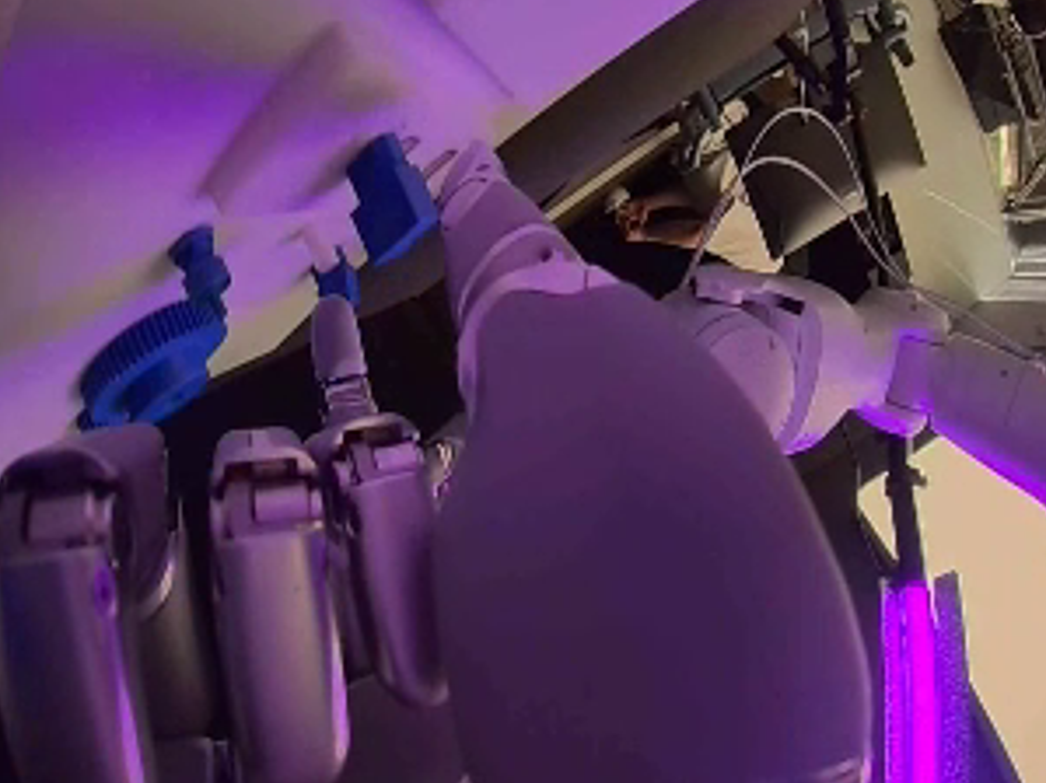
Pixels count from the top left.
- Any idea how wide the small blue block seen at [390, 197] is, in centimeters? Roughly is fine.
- About 2 cm.
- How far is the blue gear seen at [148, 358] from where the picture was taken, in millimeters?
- Its depth is about 143 mm.
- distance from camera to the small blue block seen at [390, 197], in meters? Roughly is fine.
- Roughly 0.13 m.
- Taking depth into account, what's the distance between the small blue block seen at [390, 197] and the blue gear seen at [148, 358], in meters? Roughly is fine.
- Looks like 0.10 m.
